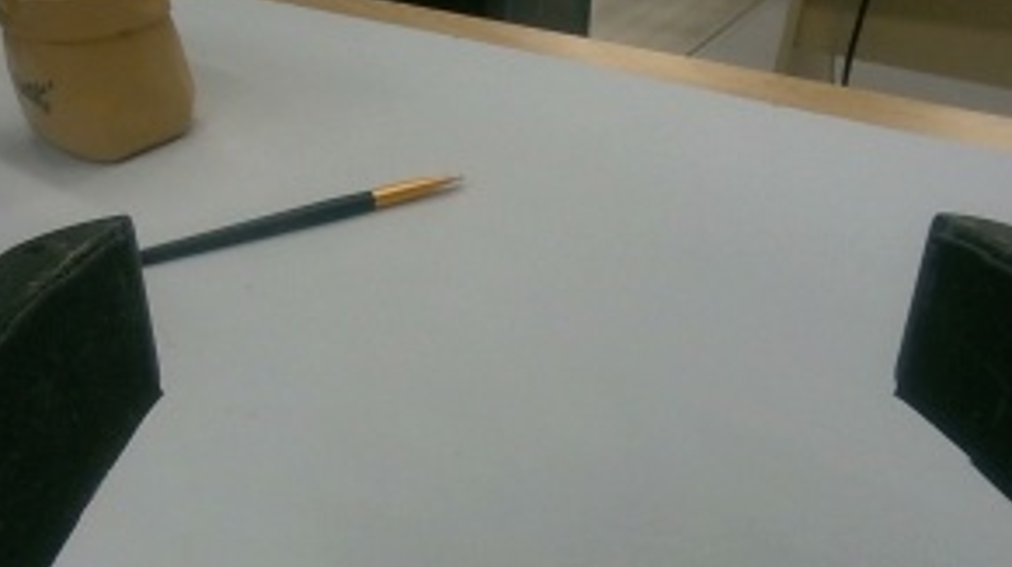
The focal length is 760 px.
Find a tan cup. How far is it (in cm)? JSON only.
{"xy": [95, 60], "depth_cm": 32.2}
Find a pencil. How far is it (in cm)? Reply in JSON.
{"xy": [356, 203], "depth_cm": 30.6}
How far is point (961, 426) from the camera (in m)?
0.080
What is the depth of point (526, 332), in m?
0.246
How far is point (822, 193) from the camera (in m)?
0.318
